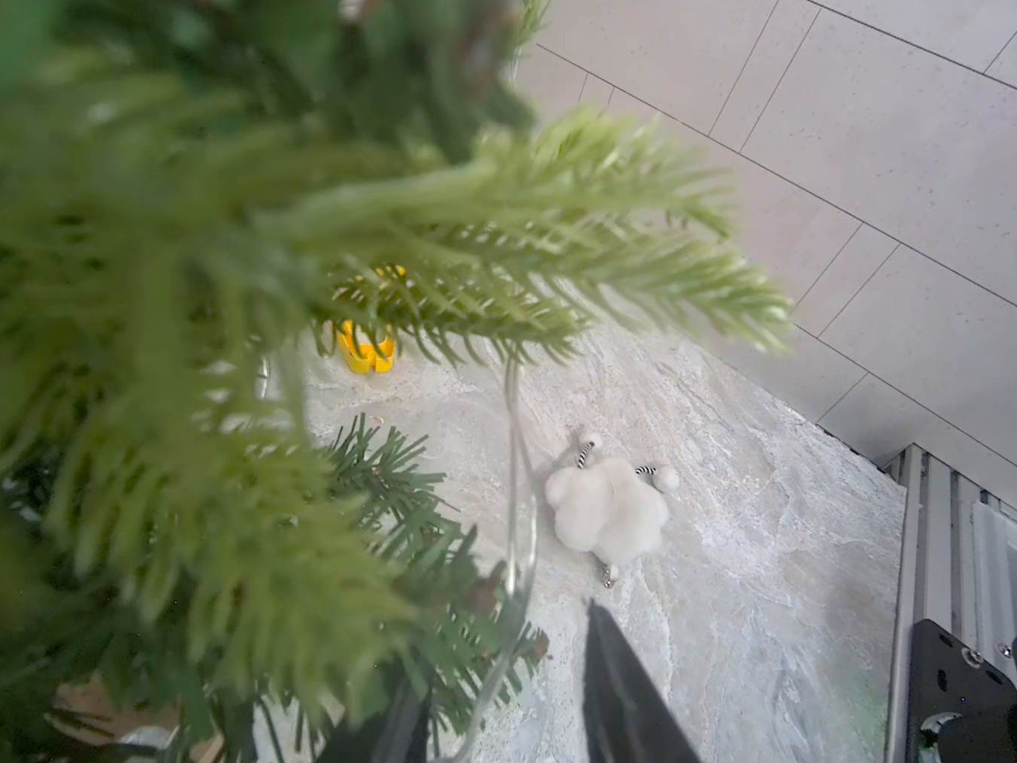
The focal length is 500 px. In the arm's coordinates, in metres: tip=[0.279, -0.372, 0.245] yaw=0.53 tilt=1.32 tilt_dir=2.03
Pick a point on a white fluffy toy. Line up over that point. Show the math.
White fluffy toy: at (612, 515)
Spot straight below the gripper: below the image
Gap right in the image ≈ 0.126 m
Gap up in the image ≈ 0.150 m
Image right, in the arm's axes = (cos(yaw), sin(yaw)) = (cos(0.53), sin(0.53)) = (0.863, 0.506)
Image up, in the arm's axes = (-sin(yaw), cos(yaw)) = (-0.506, 0.863)
Move = gap right × image right + gap up × image up = 0.126 × (0.863, 0.506) + 0.150 × (-0.506, 0.863) = (0.033, 0.193) m
New position = tip + move = (0.279, -0.372) + (0.033, 0.193) = (0.312, -0.179) m
Length of the move = √(0.033² + 0.193²) = 0.196 m
Lined up before moving (within 0.02 m)? 0.196 ≥ 0.02, so no
